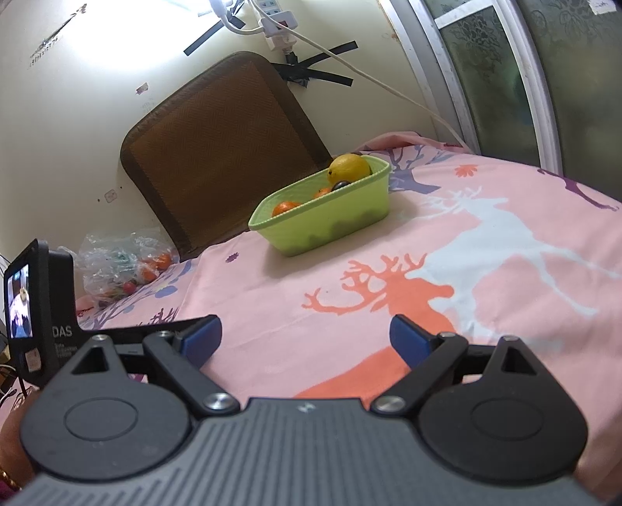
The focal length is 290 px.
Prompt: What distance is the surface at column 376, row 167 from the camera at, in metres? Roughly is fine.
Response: The depth is 0.35 metres.

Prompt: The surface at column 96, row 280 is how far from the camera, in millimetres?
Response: Estimated at 504 millimetres.

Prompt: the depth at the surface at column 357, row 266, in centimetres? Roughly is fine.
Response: Around 25 centimetres.

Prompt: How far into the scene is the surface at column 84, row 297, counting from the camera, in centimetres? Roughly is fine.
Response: Roughly 60 centimetres from the viewpoint.

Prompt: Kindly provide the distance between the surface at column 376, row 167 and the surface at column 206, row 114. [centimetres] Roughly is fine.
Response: Approximately 36 centimetres.

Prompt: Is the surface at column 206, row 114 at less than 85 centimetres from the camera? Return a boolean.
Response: True

